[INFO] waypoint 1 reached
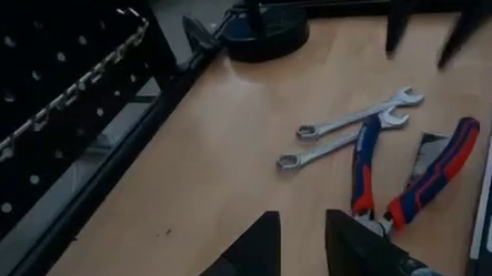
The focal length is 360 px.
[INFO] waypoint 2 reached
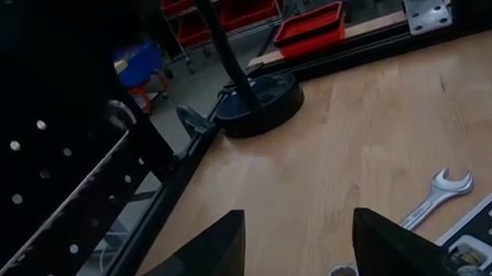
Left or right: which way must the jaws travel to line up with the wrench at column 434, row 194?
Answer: right
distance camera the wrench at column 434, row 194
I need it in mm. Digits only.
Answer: 281
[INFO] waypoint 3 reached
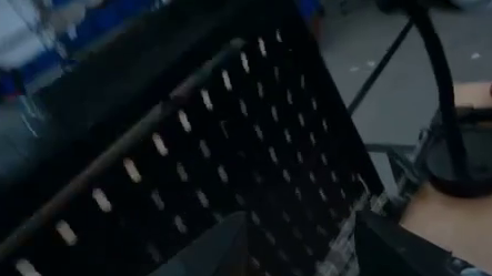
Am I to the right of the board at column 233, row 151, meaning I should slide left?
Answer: Yep
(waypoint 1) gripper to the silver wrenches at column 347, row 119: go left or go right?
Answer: right
